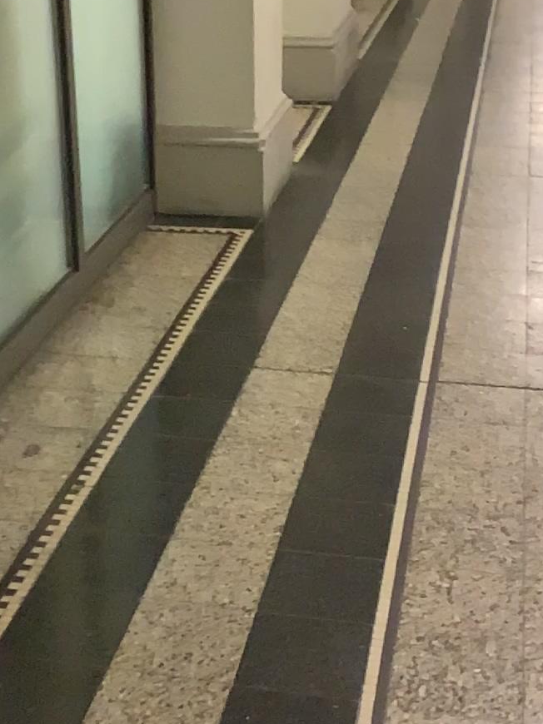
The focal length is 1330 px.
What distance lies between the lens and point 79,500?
2.66 metres

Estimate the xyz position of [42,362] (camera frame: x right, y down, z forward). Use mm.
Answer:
(-568, 2, 3276)

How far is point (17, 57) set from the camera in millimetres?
3119

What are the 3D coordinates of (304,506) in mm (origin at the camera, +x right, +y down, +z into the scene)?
(64, 284, 2659)

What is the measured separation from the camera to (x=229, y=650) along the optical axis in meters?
2.22

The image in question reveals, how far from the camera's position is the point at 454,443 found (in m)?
2.91

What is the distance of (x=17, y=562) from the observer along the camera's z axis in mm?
2437

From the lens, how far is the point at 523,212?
4.42m

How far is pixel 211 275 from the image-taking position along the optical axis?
390 centimetres

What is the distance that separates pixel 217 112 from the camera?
4.31m

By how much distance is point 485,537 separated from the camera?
8.36 feet
